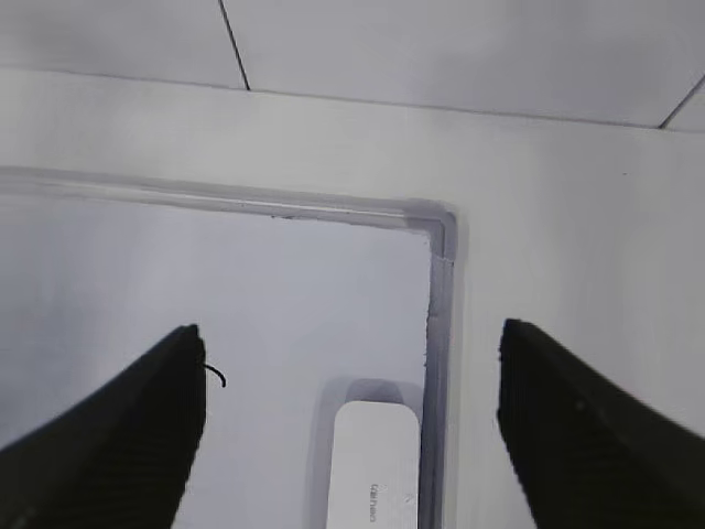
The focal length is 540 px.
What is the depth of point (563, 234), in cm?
46.8
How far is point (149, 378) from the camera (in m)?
0.092
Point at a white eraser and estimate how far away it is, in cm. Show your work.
Pixel: (372, 493)
Edge pixels: (331, 464), (418, 467)
Span in the image = sqrt((418 - 331)^2 + (467 - 464)^2) = 87 px
Physical span ≈ 6.4 cm
Distance from the camera = focal length * physical span / span in the image = 540 * 6.4 / 87 = 39.7 cm
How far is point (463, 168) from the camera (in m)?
0.493
